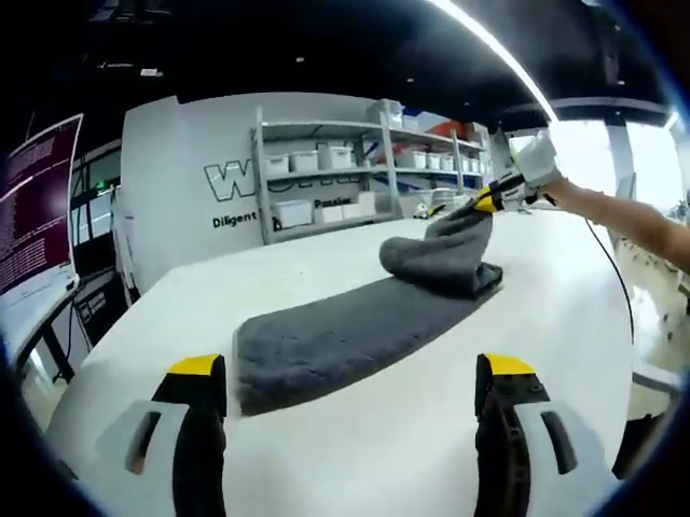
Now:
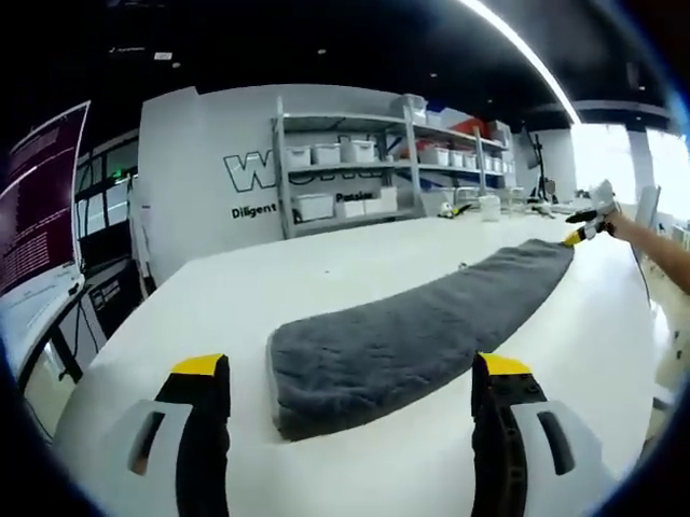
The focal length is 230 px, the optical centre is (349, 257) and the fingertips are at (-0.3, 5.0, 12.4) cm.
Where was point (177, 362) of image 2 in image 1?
[174, 362]
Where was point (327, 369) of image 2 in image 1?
[284, 353]
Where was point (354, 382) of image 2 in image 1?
[308, 363]
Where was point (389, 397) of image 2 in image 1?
[338, 374]
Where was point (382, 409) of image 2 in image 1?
[333, 385]
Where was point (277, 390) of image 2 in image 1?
[239, 372]
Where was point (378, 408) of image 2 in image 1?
[329, 384]
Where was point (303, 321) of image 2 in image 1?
[267, 315]
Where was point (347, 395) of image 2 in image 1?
[301, 373]
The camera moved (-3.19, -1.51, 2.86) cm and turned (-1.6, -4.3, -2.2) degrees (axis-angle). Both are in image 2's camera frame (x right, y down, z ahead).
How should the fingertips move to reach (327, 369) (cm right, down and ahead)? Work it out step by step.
Match in image 1: (284, 353)
Lens distortion: too large to triangulate
Depth ≈ 19.2 cm
Right of the camera ≈ -2.0 cm
Down from the camera ≈ 10.3 cm
Offset = (right, down, depth) - fingertips = (-2.0, 10.3, 19.2) - (-0.3, 5.0, 12.4) = (-1.7, 5.3, 6.8) cm
Between the fingers? no
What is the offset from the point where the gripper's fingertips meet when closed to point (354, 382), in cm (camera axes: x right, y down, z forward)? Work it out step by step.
Match in image 1: (308, 363)
Lens distortion: too large to triangulate
Depth ≈ 17.1 cm
Right of the camera ≈ 0.4 cm
Down from the camera ≈ 10.4 cm
Offset = (right, down, depth) - fingertips = (0.4, 10.4, 17.1) - (-0.3, 5.0, 12.4) = (0.7, 5.4, 4.7) cm
Between the fingers? no
